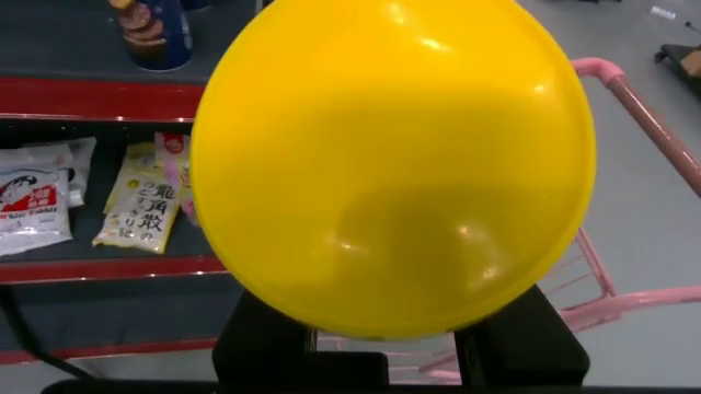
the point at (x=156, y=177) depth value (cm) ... 75.9
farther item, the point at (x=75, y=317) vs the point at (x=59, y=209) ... point at (x=75, y=317)
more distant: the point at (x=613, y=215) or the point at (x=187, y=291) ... point at (x=613, y=215)
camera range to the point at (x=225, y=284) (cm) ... 107.1
